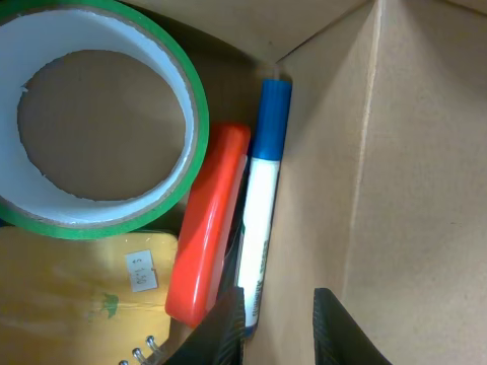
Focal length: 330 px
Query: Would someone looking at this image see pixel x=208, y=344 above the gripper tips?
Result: no
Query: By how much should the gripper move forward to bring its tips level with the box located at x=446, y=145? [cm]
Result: 3.8cm
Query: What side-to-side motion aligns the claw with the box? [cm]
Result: 5.8cm right
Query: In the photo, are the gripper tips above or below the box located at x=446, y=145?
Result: below
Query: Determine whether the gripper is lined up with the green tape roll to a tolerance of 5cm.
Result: no
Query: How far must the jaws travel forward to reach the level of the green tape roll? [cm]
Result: 5.8cm
